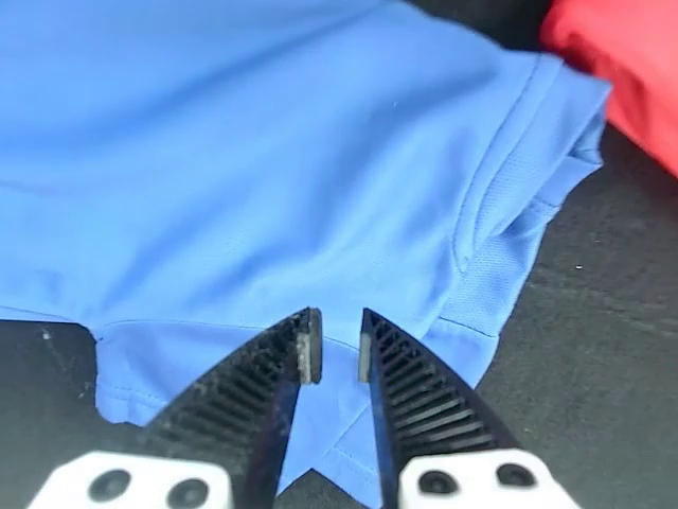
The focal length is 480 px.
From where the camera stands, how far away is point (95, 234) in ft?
0.663

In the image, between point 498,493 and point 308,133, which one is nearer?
point 498,493

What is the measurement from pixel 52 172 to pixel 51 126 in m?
0.018

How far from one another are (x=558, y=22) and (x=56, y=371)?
0.260 meters

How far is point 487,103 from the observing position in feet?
0.594

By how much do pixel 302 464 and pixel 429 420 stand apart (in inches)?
6.78

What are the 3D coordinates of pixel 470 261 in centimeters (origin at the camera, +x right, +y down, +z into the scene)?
(5.8, 0.6, 20.4)

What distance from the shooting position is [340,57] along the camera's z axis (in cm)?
17.9

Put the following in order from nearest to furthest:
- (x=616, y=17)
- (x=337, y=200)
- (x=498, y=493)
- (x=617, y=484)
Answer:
(x=498, y=493) → (x=616, y=17) → (x=337, y=200) → (x=617, y=484)

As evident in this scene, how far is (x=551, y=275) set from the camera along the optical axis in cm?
20.8

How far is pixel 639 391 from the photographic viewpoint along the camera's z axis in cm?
22.6

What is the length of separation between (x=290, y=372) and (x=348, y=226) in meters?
0.092

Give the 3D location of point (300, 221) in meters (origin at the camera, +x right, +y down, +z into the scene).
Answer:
(-0.014, -0.011, 0.197)

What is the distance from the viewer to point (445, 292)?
206 mm

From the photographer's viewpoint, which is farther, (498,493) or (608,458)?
(608,458)

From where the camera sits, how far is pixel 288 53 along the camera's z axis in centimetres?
17.7

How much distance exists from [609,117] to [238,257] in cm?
15.3

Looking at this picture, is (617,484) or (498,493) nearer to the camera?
(498,493)

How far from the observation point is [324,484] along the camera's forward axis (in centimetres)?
25.5

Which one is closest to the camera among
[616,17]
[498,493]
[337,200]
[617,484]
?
[498,493]

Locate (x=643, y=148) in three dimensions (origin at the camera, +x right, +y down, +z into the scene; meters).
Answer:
(0.121, -0.039, 0.188)

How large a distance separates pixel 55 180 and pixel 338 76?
120 millimetres

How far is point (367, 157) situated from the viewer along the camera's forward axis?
0.616 ft
